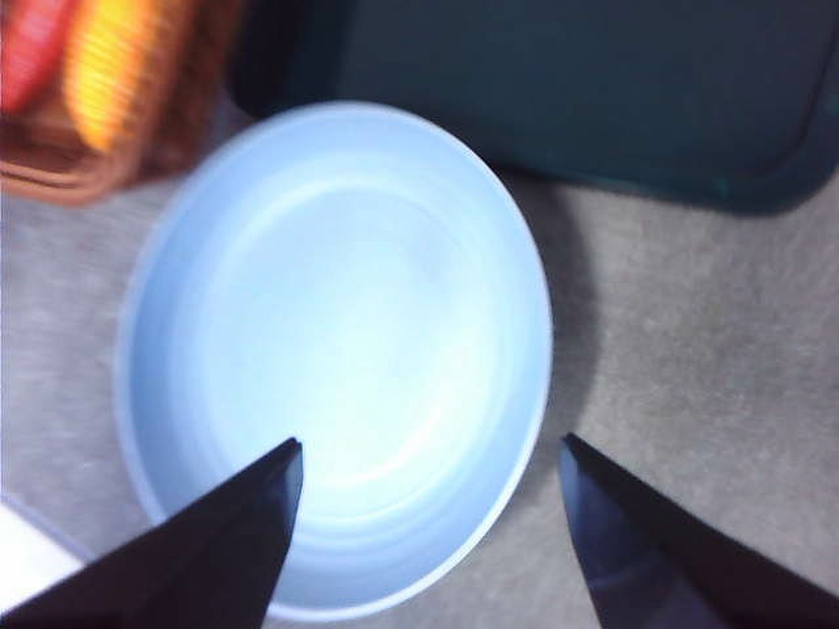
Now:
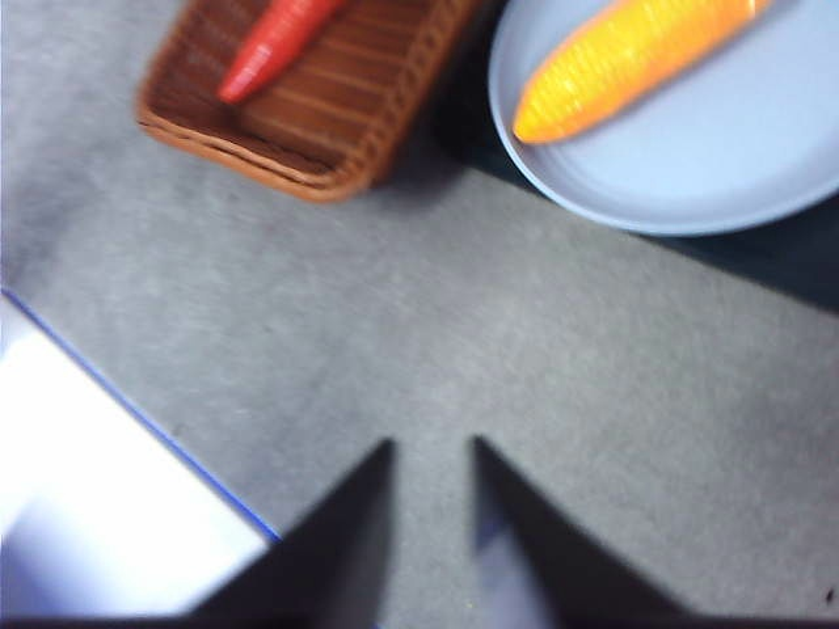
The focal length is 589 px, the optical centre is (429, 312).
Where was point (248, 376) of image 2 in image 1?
[88, 423]
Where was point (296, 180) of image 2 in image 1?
[53, 183]
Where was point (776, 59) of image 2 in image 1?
out of view
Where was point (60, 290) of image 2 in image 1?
out of view
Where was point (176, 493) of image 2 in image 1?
[39, 569]
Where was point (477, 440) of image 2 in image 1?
on the gripper
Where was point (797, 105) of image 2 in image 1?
out of view
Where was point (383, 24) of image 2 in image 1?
out of view
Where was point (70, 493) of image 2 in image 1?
out of view
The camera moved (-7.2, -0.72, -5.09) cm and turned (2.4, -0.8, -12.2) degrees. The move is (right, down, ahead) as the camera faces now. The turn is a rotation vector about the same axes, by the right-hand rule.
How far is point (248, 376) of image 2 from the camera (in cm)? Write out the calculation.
Same point in image 1: (88, 423)
Lens distortion: small
Corrected for the turn = (88, 423) rotated by (-2.4, 0.8, 12.2) degrees = (79, 374)
Parallax in x = 79 − 248 = -169 px
Pixels from centre = 79 − 429 = -350 px
Depth = (focal length × move right − pixels from centre × move ahead) ÷ parallax = (589 × (-7.2) − (-350) × (-5.09)) ÷ (-169) = (-4240.8 − 1781.5) ÷ (-169) = -6022.3 ÷ (-169) = 35.6 cm
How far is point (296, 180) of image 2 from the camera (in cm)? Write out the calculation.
Same point in image 1: (53, 183)
Lens distortion: small
Corrected for the turn = (53, 183) rotated by (-2.4, 0.8, 12.2) degrees = (101, 135)
Parallax in x = 101 − 296 = -195 px
Pixels from centre = 101 − 429 = -328 px
Depth = (focal length × move right − pixels from centre × move ahead) ÷ parallax = (589 × (-7.2) − (-328) × (-5.09)) ÷ (-195) = (-4240.8 − 1669.52) ÷ (-195) = -5910.32 ÷ (-195) = 30.3 cm
